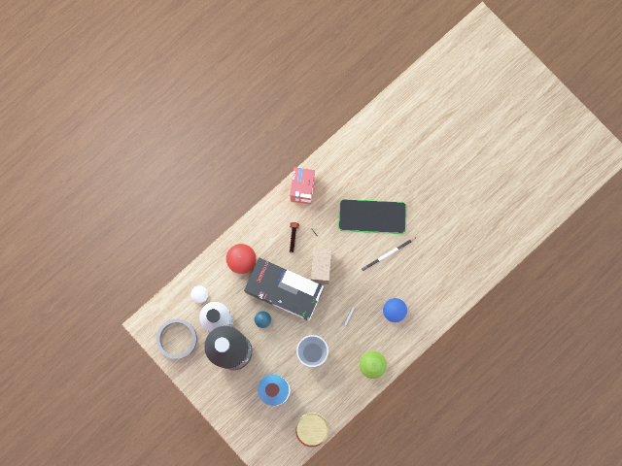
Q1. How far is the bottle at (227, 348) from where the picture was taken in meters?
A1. Around 2.25 meters.

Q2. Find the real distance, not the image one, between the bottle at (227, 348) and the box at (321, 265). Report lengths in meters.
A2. About 0.35 meters apart.

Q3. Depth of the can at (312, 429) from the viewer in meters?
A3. It's about 2.42 meters away.

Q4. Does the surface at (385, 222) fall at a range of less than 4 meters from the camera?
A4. yes

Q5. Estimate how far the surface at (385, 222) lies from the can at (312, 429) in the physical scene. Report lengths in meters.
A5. Just about 0.52 meters.

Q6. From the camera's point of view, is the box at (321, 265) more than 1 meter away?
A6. yes

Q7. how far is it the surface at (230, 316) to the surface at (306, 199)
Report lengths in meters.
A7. Somewhere around 0.32 meters.

